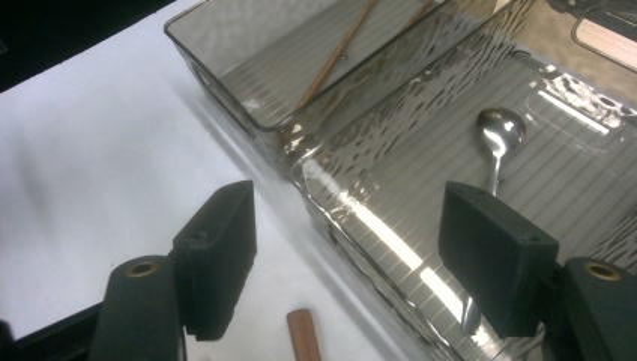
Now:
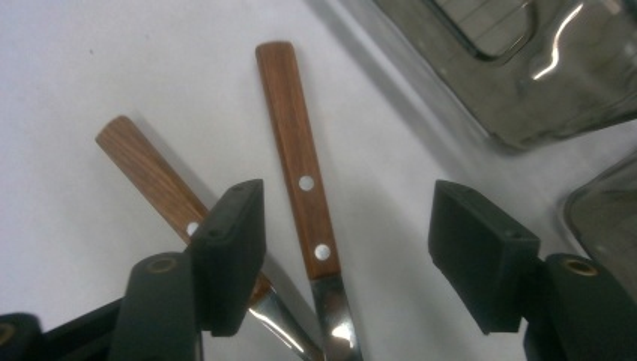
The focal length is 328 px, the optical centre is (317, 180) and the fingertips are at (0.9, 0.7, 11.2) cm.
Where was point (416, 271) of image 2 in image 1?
out of view
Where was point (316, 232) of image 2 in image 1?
out of view
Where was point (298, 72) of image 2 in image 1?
[314, 333]
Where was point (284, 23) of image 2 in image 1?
[305, 291]
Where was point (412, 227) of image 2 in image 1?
out of view
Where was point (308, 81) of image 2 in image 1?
[321, 334]
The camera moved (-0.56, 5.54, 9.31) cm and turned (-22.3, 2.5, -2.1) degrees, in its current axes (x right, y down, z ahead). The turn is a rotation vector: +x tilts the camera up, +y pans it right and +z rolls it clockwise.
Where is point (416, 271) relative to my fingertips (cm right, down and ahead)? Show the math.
Same point in image 1: out of view, so can't triangulate
Estimated depth: about 13.5 cm
Right of the camera = (x - centre x) * depth / focal length = (416 - 317) * 13.5 / 328 = 4.1 cm
Down from the camera = (y - centre y) * depth / focal length = (271 - 180) * 13.5 / 328 = 3.7 cm
Offset = (right, down, depth) - fingertips = (4.1, 3.7, 13.5) - (0.9, 0.7, 11.2) = (3.2, 3.0, 2.3) cm
If I closed now, would that point be between the fingertips? no
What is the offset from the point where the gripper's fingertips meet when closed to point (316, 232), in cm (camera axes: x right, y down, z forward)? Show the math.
Same point in image 1: out of view, so can't triangulate
Estimated depth: about 12.7 cm
Right of the camera = (x - centre x) * depth / focal length = (316 - 317) * 12.7 / 328 = 0.0 cm
Down from the camera = (y - centre y) * depth / focal length = (232 - 180) * 12.7 / 328 = 2.0 cm
Offset = (right, down, depth) - fingertips = (0.0, 2.0, 12.7) - (0.9, 0.7, 11.2) = (-0.9, 1.3, 1.5) cm
If I closed now, would that point be between the fingertips? maybe
